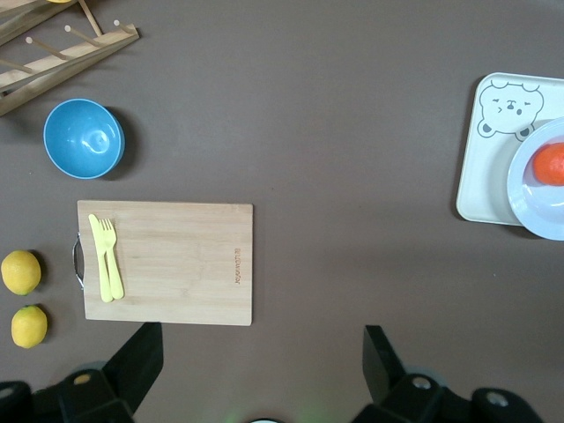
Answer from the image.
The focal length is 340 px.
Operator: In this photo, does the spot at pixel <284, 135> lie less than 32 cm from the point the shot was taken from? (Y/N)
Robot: N.
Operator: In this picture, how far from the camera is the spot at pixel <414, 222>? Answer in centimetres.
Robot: Its depth is about 64.5 cm.
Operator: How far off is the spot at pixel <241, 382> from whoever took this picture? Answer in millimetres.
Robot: Its depth is about 696 mm.
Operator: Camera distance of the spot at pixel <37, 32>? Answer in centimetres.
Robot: Roughly 60.1 cm.
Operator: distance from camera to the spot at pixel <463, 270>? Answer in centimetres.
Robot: I'd estimate 65.7 cm.
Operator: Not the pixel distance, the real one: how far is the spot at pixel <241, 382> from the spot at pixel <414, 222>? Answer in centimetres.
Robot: I'd say 47.0 cm.
